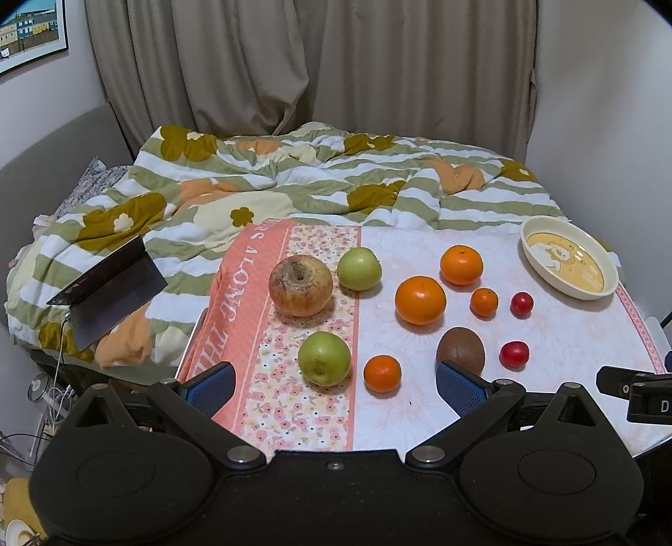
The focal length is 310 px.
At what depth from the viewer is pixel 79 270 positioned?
65.6 centimetres

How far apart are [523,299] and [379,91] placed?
1325 millimetres

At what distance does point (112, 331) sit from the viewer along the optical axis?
0.613 meters

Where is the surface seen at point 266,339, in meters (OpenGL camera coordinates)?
(-0.079, -0.052, -0.349)

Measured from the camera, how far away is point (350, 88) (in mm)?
1264

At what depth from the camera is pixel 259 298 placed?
1.287 ft

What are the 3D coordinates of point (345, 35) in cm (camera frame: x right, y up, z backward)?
(4.2, 113.9, -104.2)

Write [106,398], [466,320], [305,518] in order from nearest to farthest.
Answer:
[305,518], [106,398], [466,320]

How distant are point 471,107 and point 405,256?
1346 millimetres

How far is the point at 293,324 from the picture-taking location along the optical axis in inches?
14.34

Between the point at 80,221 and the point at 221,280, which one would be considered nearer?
the point at 221,280

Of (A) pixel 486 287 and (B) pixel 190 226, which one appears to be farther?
(B) pixel 190 226

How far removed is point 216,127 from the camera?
4.154ft

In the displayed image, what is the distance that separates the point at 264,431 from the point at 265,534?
258 mm

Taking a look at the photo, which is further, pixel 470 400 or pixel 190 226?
pixel 190 226

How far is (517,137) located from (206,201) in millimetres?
1445

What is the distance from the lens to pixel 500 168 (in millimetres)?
1056

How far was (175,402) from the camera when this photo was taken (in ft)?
0.267

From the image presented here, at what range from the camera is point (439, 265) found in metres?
0.403

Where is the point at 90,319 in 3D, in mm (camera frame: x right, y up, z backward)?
(-638, -69, -629)

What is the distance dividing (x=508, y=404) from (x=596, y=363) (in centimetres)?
36.6

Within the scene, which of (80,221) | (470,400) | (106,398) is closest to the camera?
(106,398)

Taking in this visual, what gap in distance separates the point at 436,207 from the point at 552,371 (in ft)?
2.128
